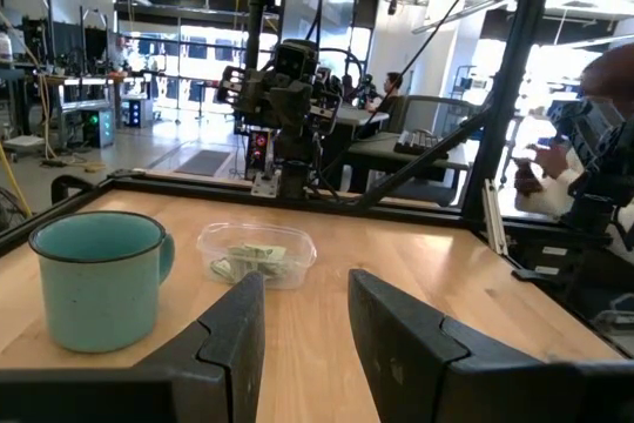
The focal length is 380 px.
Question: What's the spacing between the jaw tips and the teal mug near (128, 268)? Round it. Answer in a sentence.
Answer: The distance from the fingertips to the teal mug near (128, 268) is 24 centimetres.

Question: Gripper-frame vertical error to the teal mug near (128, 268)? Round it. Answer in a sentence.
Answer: In the end effector's frame, the vertical correction needed to align with the teal mug near (128, 268) is 9 centimetres down.

